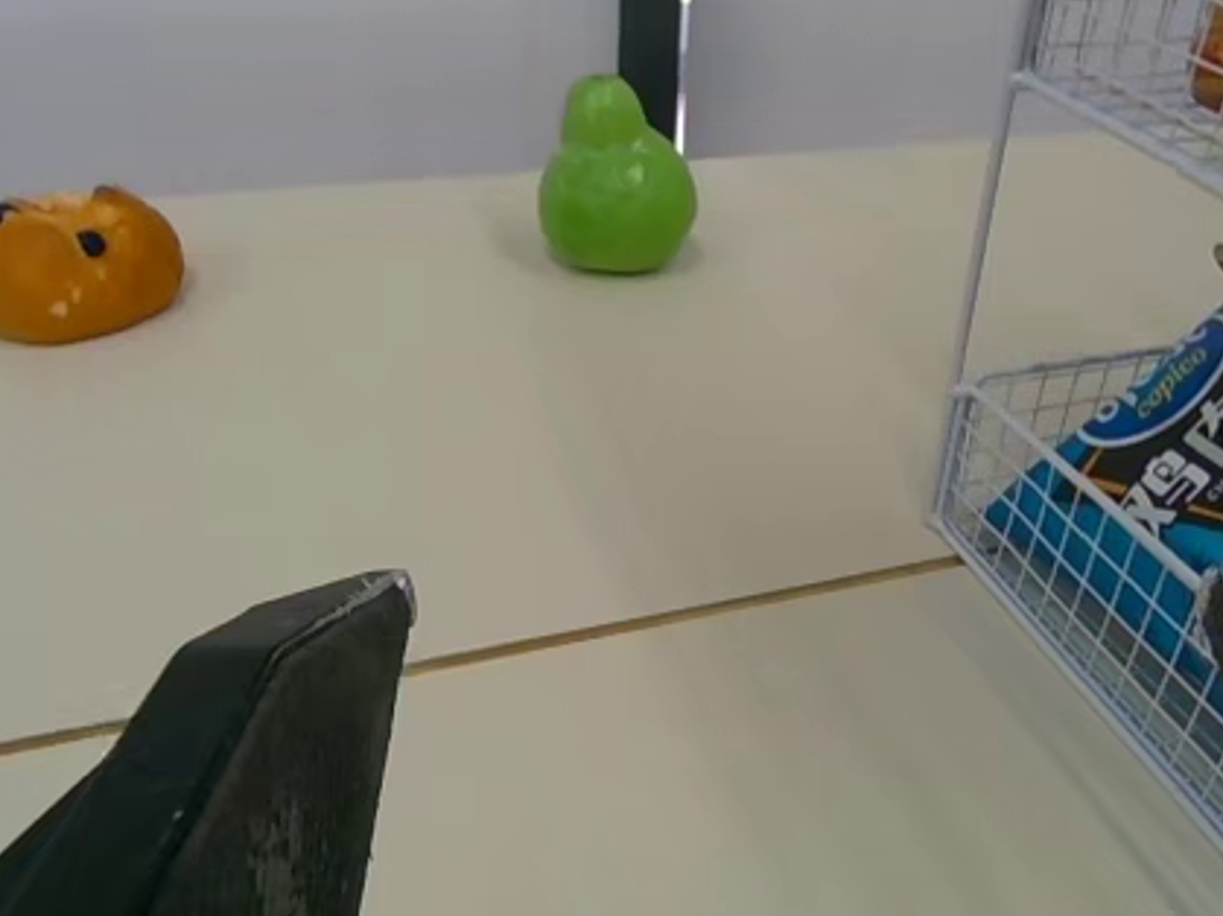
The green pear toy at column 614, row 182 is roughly 68 millimetres across.
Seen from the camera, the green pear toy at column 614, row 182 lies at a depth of 521 millimetres.
